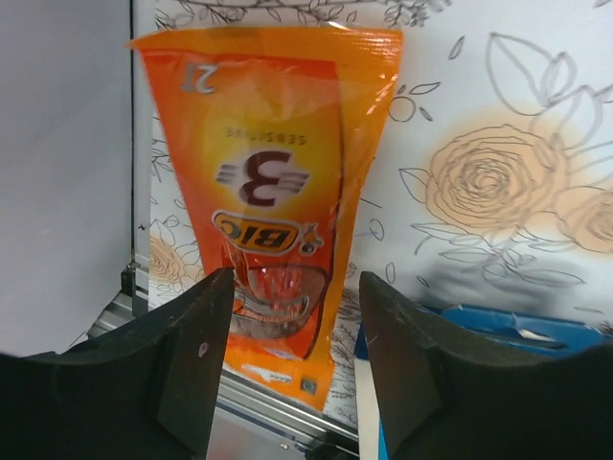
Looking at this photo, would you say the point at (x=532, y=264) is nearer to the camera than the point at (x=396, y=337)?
no
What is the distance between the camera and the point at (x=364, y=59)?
The depth is 3.9 in.
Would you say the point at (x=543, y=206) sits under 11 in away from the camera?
yes
